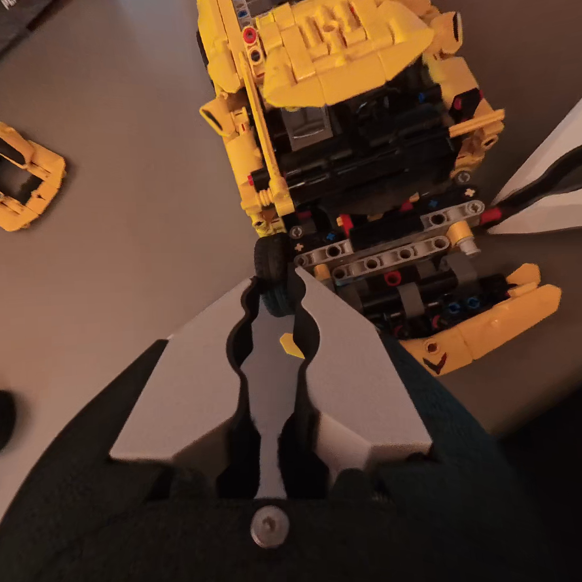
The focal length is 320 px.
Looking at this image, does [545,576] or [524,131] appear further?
[524,131]

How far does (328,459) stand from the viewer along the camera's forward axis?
70 millimetres

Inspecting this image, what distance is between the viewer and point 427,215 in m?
0.148

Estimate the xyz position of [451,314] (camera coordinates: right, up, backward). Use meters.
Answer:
(0.067, -0.011, -0.136)

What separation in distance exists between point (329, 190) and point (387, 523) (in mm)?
125

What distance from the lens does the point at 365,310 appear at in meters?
0.141

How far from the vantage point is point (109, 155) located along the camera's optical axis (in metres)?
0.246

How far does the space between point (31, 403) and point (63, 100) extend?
0.829 feet

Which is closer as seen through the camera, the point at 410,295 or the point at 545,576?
the point at 545,576

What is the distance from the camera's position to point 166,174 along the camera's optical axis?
23.0cm

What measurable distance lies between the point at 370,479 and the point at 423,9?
20.7 centimetres

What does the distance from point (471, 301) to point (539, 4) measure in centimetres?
21.0

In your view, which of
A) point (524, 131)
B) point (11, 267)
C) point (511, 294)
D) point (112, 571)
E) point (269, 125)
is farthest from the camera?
point (11, 267)

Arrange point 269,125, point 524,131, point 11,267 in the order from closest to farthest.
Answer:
point 269,125 < point 524,131 < point 11,267

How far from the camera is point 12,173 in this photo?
25.7 centimetres

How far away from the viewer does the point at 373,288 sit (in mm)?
151

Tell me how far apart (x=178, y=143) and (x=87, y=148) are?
8.2cm

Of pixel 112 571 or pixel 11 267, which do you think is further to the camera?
pixel 11 267

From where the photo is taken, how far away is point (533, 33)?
207 millimetres

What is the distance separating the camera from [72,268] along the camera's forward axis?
221mm

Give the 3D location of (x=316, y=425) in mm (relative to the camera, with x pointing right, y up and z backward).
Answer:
(6, -30, -70)

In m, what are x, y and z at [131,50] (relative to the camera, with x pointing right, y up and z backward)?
(-0.137, 0.205, -0.277)

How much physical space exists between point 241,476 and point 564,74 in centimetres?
28.7
